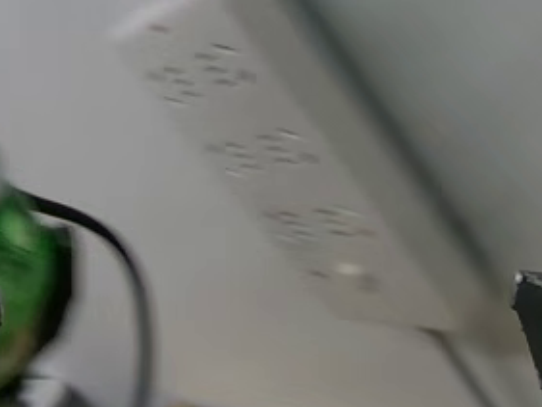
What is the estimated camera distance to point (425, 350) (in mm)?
384

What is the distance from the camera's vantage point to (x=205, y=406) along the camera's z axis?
2.158 ft

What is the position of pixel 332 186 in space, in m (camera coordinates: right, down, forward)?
(0.023, -0.006, 0.293)

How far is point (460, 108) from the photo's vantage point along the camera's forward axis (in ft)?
0.889

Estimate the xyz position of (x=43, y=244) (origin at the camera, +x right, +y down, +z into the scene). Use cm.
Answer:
(-4.8, 0.8, 15.4)

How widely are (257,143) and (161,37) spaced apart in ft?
0.183

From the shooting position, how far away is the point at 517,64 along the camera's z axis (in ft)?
0.803

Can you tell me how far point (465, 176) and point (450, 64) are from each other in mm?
49

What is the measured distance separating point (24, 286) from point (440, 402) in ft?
1.033

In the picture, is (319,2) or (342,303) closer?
(319,2)

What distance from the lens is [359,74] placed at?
28.6cm

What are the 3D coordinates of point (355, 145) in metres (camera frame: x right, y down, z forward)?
(0.030, -0.021, 0.278)

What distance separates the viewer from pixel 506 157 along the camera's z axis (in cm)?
27.4

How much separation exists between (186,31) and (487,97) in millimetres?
108

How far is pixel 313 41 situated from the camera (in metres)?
0.272

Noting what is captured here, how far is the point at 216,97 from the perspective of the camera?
0.963 feet

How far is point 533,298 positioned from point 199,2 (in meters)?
0.186

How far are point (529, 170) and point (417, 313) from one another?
0.269 feet

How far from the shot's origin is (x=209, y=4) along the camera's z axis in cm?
26.0
